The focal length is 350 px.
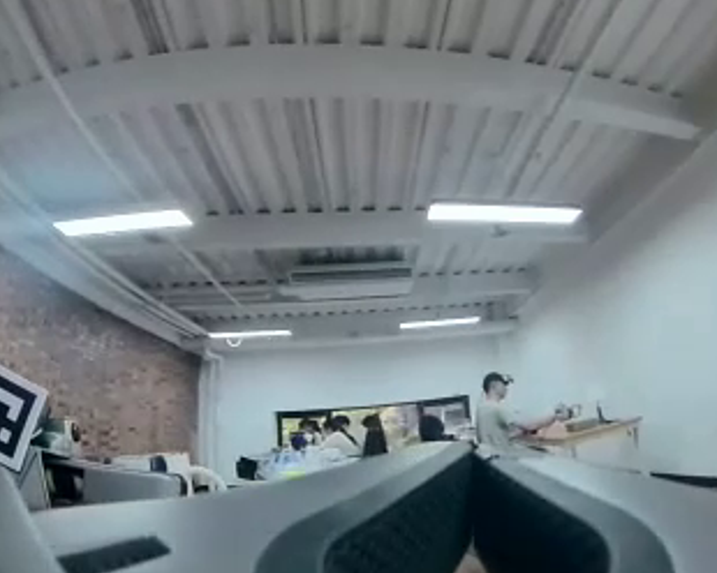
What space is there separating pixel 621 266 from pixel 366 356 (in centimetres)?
365.7

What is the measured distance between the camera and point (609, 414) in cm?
282.0

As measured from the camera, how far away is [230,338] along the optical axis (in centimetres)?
528.8

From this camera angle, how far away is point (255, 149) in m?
2.426

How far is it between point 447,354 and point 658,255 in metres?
3.408

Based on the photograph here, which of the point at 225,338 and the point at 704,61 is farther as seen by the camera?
the point at 225,338

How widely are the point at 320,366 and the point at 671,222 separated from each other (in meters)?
4.709

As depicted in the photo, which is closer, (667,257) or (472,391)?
(667,257)

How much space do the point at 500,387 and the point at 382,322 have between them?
2.748 meters

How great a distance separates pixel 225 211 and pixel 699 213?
3.801 meters

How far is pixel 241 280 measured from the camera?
4544 mm

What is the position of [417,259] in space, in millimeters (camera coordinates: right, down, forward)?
(680, -313, 4103)

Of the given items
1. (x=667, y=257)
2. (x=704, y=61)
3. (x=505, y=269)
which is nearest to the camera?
(x=704, y=61)

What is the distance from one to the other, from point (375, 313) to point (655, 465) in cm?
400.5

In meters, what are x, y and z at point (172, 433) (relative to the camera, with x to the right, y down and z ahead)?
(-2.738, 2.057, 4.933)

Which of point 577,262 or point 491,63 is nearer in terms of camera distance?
point 491,63

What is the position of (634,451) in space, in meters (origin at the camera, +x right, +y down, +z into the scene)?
(2.461, 1.644, 2.454)

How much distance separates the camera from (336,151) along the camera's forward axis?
245.1cm

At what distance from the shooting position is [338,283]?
377.5 cm

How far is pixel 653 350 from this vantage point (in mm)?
2212

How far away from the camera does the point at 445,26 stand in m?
1.496

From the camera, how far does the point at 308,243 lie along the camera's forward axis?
10.121 ft

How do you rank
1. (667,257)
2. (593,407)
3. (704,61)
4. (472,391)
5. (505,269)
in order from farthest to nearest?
(472,391)
(505,269)
(593,407)
(667,257)
(704,61)
